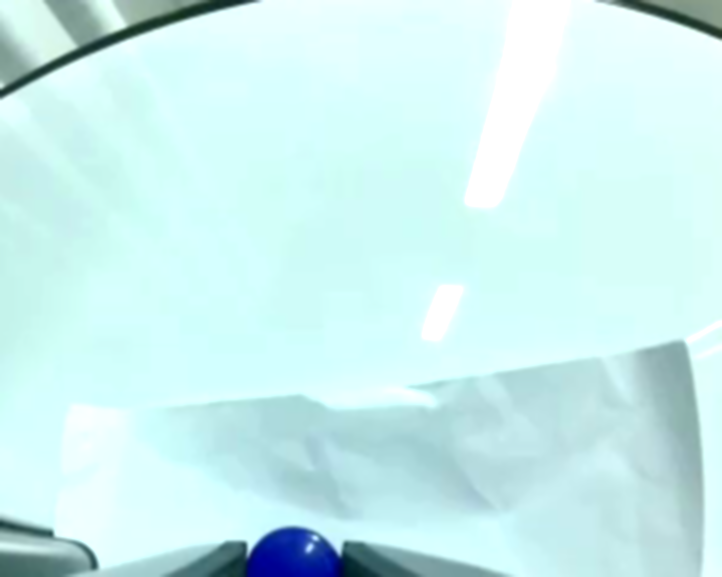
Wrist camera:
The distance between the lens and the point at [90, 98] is 22.4 cm.
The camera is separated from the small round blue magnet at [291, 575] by 8.8 cm.
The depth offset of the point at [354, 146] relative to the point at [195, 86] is -4.0 cm.
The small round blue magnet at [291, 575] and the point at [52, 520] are 10.1 cm apart.
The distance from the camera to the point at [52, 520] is 9.2 cm.
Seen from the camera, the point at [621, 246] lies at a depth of 13.6 cm.
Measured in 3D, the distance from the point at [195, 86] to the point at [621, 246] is 24.0 cm.
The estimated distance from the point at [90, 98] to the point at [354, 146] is 22.1 cm.
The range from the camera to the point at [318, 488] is 10.0 cm.
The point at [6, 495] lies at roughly 9.5 cm from the camera.
